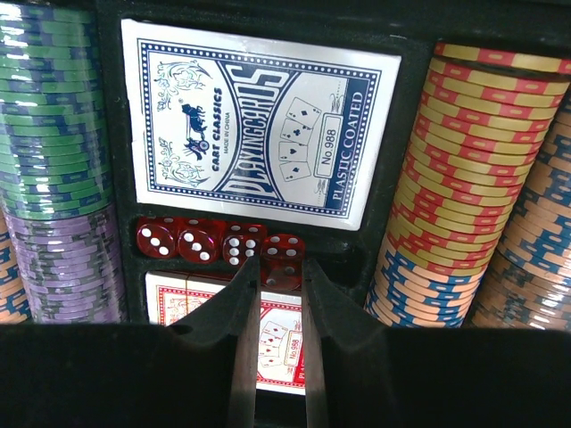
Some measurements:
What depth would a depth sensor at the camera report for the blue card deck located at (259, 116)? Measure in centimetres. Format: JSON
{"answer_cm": 12.1}
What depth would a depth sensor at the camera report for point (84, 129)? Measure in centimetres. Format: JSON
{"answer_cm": 11.9}
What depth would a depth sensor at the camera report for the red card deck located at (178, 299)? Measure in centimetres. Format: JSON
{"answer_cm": 16.2}
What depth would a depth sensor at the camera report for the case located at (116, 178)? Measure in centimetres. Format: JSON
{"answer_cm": 13.7}
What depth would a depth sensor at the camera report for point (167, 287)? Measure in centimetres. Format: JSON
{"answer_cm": 16.0}
